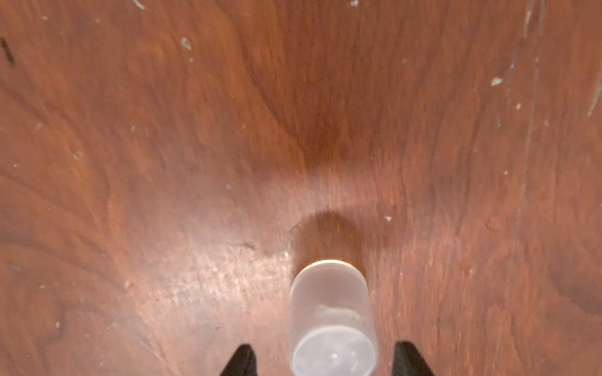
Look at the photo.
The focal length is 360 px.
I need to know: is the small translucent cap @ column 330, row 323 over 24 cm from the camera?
No
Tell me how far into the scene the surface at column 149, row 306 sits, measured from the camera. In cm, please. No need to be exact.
Roughly 13 cm.
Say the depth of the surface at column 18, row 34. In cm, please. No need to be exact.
Close to 9 cm.
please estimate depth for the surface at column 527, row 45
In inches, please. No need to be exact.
Depth: 3 in.
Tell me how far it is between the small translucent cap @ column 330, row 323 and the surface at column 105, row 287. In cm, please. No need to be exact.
About 8 cm.
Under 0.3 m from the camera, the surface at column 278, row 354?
Yes
